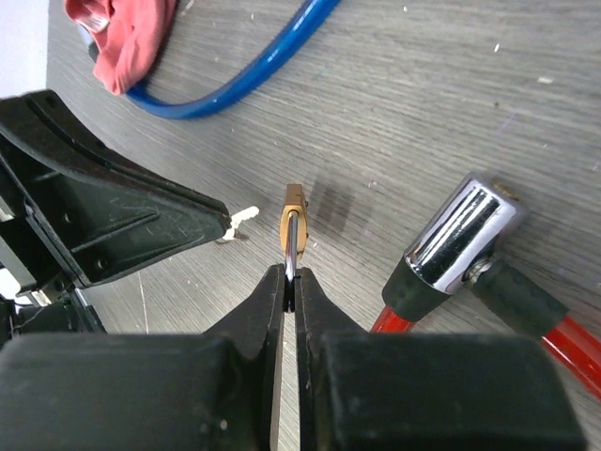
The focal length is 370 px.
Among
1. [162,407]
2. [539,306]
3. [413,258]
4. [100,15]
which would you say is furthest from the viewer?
[100,15]

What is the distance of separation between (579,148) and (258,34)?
182 millimetres

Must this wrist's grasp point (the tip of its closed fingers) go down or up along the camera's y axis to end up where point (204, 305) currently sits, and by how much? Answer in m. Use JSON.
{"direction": "down", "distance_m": 0.042}

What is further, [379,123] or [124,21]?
[124,21]

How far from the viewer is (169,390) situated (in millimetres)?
32

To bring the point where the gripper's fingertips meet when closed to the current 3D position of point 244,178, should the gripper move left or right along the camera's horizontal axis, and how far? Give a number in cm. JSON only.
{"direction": "left", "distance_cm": 3.1}

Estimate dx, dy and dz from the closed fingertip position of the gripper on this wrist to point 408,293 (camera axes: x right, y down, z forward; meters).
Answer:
(0.045, 0.006, -0.009)

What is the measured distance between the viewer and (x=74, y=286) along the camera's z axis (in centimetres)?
19.8

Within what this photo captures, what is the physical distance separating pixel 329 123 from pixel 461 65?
2.69 inches

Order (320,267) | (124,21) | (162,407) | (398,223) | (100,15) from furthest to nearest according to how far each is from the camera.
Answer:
(100,15) > (124,21) > (320,267) > (398,223) > (162,407)

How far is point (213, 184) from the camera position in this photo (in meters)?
0.27

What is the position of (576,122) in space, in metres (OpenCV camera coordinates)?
(0.092, -0.035, 0.119)

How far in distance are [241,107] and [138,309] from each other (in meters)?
0.25

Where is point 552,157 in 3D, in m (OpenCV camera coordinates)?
(0.088, -0.025, 0.124)

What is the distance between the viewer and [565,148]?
12.2 cm

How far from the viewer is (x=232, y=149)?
0.823 ft

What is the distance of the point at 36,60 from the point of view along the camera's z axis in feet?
1.98

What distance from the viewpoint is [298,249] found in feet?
0.56

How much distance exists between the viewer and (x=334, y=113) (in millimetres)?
188

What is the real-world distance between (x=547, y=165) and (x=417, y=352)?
12.3cm

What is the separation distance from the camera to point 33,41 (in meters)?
0.59

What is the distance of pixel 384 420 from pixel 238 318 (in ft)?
0.21

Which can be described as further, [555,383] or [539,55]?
[539,55]

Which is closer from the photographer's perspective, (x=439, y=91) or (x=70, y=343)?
(x=70, y=343)

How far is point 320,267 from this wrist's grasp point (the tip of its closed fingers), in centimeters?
5.4

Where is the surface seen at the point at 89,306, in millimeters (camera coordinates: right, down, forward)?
(-282, 105, 501)

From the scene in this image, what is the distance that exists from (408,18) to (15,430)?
181 millimetres
